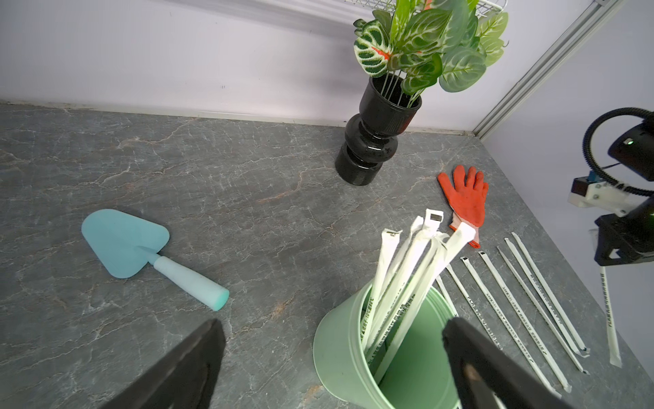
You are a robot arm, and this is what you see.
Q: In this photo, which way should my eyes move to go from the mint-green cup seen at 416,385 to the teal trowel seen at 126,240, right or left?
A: left
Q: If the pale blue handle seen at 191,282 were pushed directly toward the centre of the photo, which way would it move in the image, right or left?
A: right
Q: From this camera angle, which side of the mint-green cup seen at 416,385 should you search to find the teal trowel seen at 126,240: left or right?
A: left
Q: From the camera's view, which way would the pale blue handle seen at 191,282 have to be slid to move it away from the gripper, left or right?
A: left
